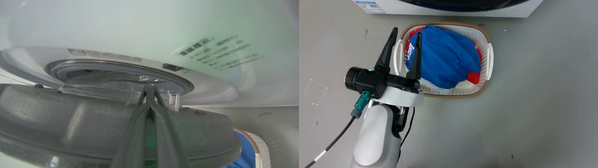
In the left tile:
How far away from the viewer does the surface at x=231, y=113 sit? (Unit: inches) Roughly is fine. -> 19 in
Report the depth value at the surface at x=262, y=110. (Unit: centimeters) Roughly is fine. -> 41 cm
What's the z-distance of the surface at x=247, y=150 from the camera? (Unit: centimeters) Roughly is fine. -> 36 cm
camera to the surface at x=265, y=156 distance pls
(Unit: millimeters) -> 323 mm
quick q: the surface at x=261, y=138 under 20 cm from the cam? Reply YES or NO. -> NO
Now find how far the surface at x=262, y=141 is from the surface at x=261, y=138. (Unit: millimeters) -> 17 mm
